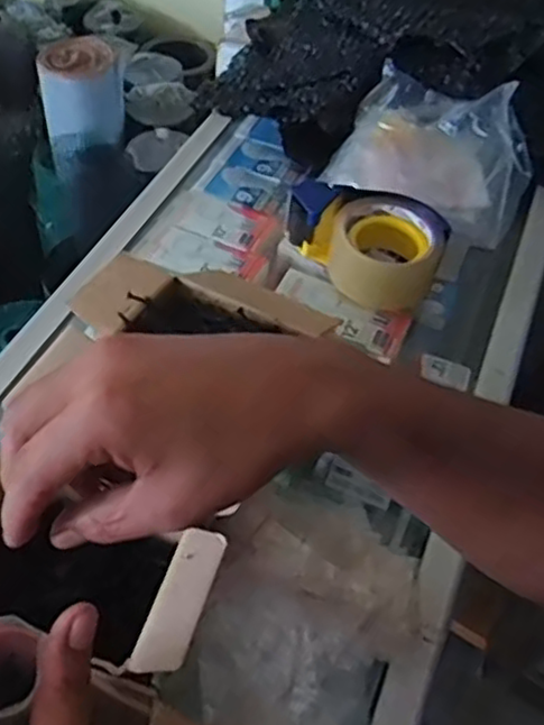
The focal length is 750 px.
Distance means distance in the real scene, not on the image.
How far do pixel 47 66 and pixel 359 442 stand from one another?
2.973ft

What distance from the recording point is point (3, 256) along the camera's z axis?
144.2cm

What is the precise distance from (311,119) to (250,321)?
0.35 metres

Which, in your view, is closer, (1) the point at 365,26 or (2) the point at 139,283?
(2) the point at 139,283

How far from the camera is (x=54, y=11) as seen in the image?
1.34 metres

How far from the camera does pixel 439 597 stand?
0.52 m

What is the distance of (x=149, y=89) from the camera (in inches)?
46.87

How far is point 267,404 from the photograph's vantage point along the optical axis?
0.969ft

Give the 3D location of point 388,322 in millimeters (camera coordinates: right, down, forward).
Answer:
(104, -38, 696)

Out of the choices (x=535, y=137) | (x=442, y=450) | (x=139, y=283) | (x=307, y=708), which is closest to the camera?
(x=442, y=450)

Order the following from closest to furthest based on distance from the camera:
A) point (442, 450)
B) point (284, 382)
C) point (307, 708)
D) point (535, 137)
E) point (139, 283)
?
point (284, 382)
point (442, 450)
point (307, 708)
point (139, 283)
point (535, 137)

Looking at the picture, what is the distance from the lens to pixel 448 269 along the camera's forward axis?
2.902 feet

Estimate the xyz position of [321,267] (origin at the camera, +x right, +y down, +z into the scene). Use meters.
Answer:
(0.045, -0.092, 0.724)

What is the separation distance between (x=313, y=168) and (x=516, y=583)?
56.6 centimetres

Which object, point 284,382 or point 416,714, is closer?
point 284,382

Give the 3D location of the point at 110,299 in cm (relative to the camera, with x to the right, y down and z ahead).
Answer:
(-12.4, -4.9, 56.3)

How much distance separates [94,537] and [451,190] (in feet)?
1.90

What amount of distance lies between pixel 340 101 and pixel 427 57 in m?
0.10

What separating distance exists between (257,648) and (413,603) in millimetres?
109

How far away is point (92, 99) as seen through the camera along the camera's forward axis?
3.442 ft

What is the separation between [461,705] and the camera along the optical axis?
119.3 cm

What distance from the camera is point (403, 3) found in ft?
2.80

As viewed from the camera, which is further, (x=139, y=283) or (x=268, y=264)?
(x=268, y=264)
